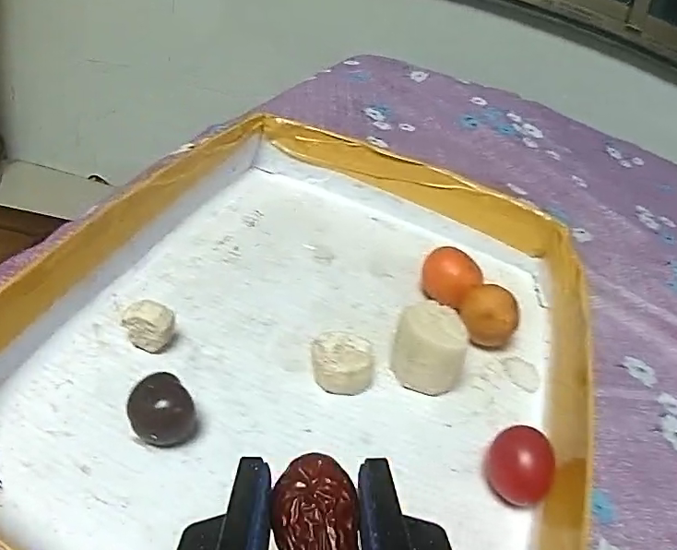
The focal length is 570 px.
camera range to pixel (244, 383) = 22.7cm.
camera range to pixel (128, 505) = 17.0cm.
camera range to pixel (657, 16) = 113.4cm.
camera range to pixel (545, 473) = 19.5cm.
